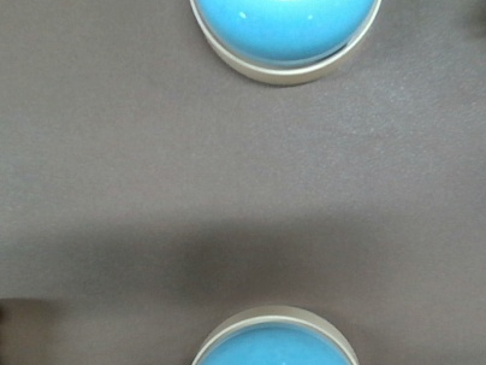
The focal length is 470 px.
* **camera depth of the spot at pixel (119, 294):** 170 mm
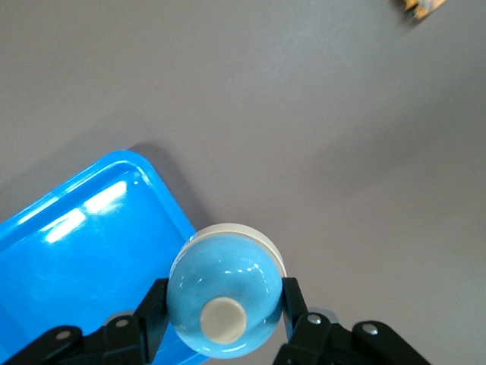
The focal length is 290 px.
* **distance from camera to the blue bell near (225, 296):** 125 mm
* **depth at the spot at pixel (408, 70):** 330 mm
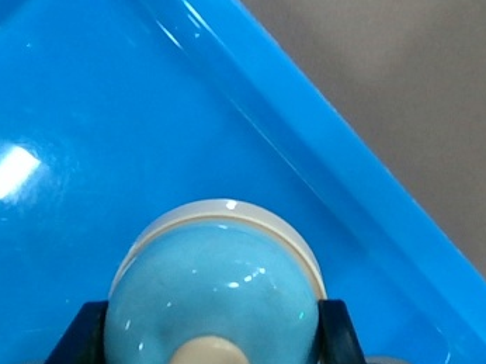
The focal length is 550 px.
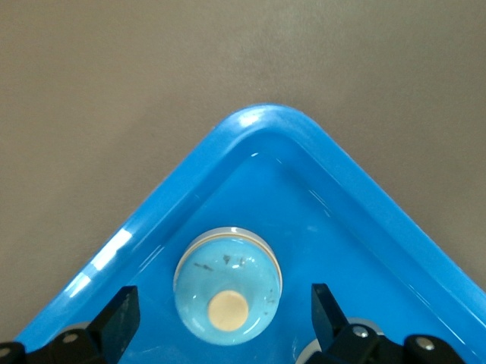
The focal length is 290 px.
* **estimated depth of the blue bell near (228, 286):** 149 mm
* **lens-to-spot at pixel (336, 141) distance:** 187 mm
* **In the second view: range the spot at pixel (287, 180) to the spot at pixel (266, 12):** 189 mm
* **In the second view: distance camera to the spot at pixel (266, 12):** 321 mm
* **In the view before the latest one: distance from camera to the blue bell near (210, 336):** 128 mm
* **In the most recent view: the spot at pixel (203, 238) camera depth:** 168 mm
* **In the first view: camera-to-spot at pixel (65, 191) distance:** 172 mm
